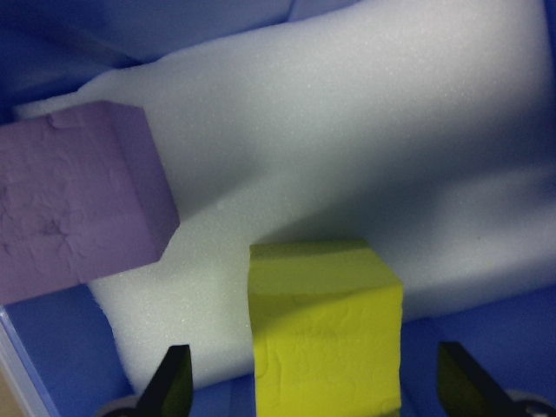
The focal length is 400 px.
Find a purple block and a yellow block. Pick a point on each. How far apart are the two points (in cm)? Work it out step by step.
Purple block: pixel (74, 205), depth ≈ 13.5 cm
Yellow block: pixel (325, 335), depth ≈ 14.8 cm
Difference across the image ≈ 9.8 cm
Depth difference = 14.8 - 13.5 = 1.3 cm
Straight-line distance = √(difference across the image² + depth difference²) = √(9.8² + 1.3²) = 9.9 cm
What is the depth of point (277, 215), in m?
0.205
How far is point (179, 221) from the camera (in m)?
0.199
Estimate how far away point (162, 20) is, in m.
0.137
